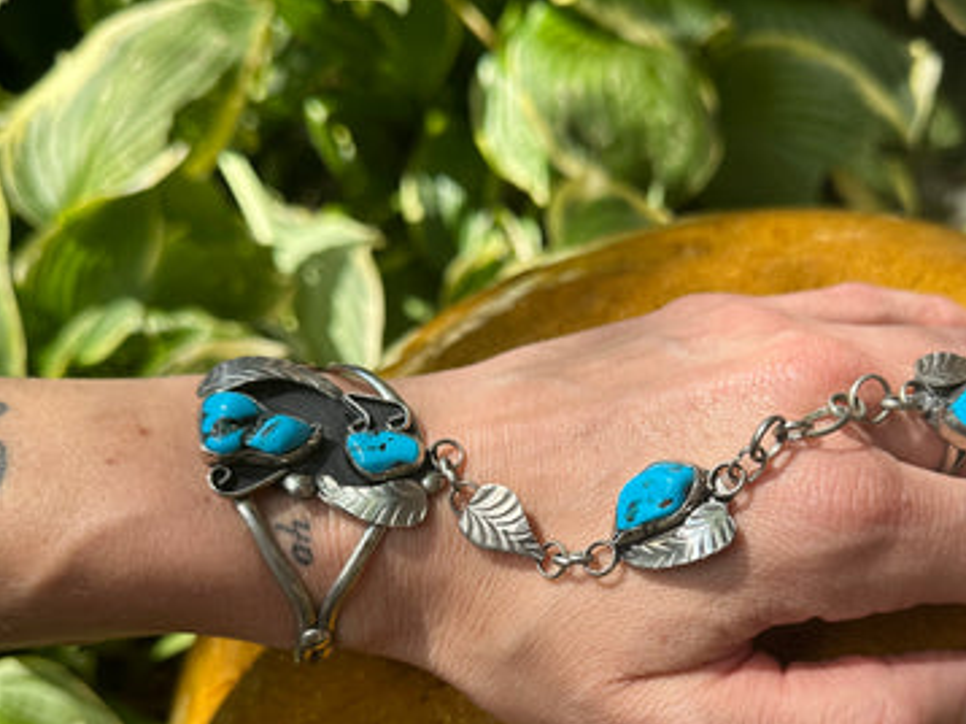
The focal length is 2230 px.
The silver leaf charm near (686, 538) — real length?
2.3 cm.
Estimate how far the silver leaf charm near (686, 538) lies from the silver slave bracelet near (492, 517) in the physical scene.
4.4 cm.
